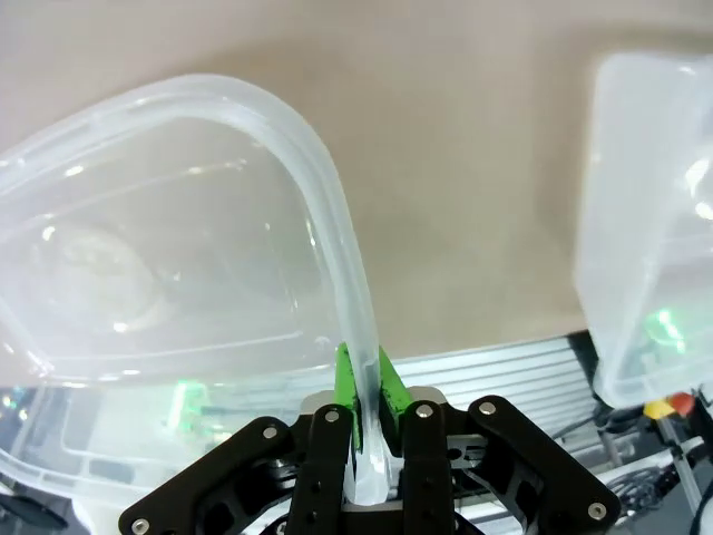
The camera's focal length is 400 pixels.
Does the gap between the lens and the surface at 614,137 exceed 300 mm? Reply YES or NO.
NO.
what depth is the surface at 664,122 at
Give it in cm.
18.5 cm.
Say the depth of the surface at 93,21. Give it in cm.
14.7 cm.
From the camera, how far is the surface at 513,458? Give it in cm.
9.1 cm.
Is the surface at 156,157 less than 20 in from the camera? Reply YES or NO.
YES.
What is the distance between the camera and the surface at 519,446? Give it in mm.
91 mm.
